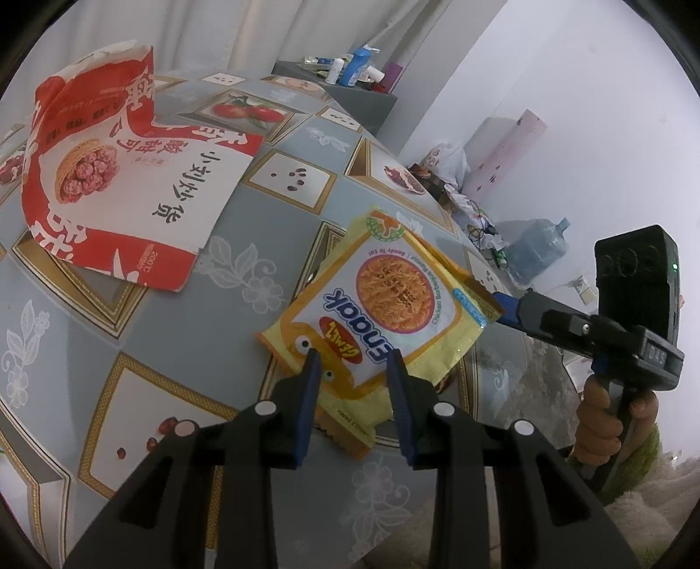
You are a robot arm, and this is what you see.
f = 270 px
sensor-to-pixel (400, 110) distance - 44 inches.
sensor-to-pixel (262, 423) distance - 3 inches.
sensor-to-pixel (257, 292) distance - 5 inches.
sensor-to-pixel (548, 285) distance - 52 inches.
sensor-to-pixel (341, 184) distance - 9 inches.
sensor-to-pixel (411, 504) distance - 4 inches.
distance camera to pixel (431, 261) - 5 inches.
